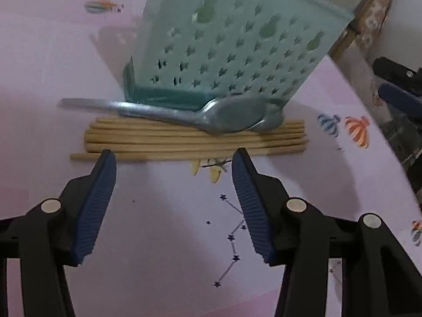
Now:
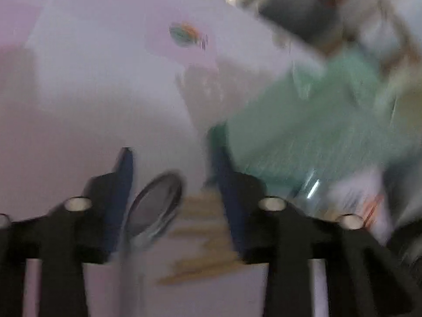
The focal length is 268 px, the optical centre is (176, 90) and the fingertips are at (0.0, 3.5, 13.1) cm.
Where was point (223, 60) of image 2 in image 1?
[140, 17]
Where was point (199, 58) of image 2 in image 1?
[113, 19]
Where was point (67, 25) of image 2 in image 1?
out of view
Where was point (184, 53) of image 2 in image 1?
[98, 18]
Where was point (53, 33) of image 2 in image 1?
out of view
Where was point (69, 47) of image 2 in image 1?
out of view
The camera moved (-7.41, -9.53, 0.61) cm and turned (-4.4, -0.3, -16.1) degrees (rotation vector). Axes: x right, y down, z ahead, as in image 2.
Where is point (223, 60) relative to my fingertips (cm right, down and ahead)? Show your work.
Match in image 1: (140, 17)
Lens distortion: small
With the camera's turn undone = (140, 17) rotated by (4.4, 0.3, 16.1) degrees = (166, -13)
Disparity in y = -13 − 60 = -73 px
Pixels from centre = -13 − 90 = -103 px
Depth = (focal length × move down − pixels from centre × move ahead) ÷ disparity = (268 × (-9.53) − (-103) × 0.61) ÷ (-73) = (-2554.04 − (-62.83)) ÷ (-73) = -2491.21 ÷ (-73) = 34.1 cm
Right of the camera = (x − centre x) × depth ÷ focal length = (223 − 176) × 34.1 ÷ 268 = 6.0 cm
Down from the camera = (y − centre y) × depth ÷ focal length = (60 − 90) × 34.1 ÷ 268 = -3.8 cm
Offset = (right, down, depth) − fingertips = (6.0, -3.8, 34.1) − (0.0, 3.5, 13.1) = (6.0, -7.3, 21.0) cm
Between the fingers? no
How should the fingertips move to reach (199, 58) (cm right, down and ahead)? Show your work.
Match in image 1: (113, 19)
Lens distortion: small
With the camera's turn undone = (113, 19) rotated by (4.4, 0.3, 16.1) degrees = (138, -18)
Disparity in y = -18 − 58 = -76 px
Pixels from centre = -18 − 90 = -108 px
Depth = (focal length × move down − pixels from centre × move ahead) ÷ disparity = (268 × (-9.53) − (-108) × 0.61) ÷ (-76) = (-2554.04 − (-65.88)) ÷ (-76) = -2488.16 ÷ (-76) = 32.7 cm
Right of the camera = (x − centre x) × depth ÷ focal length = (199 − 176) × 32.7 ÷ 268 = 2.8 cm
Down from the camera = (y − centre y) × depth ÷ focal length = (58 − 90) × 32.7 ÷ 268 = -3.9 cm
Offset = (right, down, depth) − fingertips = (2.8, -3.9, 32.7) − (0.0, 3.5, 13.1) = (2.8, -7.4, 19.6) cm
Between the fingers? no
